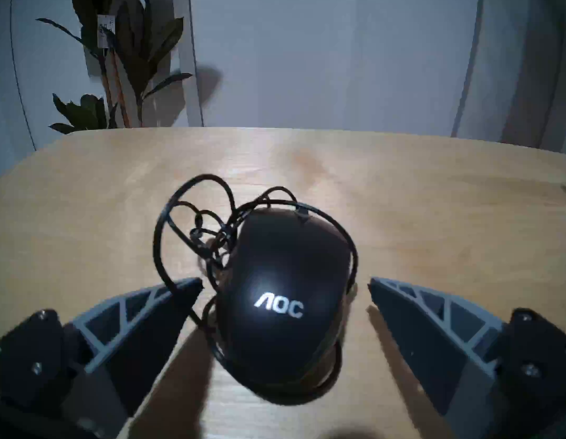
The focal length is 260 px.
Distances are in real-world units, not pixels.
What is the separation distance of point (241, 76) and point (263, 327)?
54.56 inches

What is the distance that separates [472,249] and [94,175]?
37.6 centimetres

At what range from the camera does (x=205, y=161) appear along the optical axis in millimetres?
296

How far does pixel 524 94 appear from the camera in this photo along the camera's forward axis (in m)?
1.14

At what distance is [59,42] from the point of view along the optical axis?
1.10 metres

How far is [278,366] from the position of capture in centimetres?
8.6

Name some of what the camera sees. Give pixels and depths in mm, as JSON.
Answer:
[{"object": "mouse", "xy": [284, 299], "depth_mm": 92}]

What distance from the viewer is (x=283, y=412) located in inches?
3.79

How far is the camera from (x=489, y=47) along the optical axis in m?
1.04

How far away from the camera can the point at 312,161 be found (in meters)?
0.29

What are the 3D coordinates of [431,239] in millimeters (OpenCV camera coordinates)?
(109, 15, 180)

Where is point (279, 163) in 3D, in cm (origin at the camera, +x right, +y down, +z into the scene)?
(-0.4, -6.4, 28.7)

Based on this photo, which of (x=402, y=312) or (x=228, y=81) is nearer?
(x=402, y=312)

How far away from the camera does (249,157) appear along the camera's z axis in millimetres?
300

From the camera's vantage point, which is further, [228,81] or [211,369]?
[228,81]

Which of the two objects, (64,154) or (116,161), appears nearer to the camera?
(116,161)

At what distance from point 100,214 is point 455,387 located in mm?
259

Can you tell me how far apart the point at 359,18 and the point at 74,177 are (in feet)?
4.04
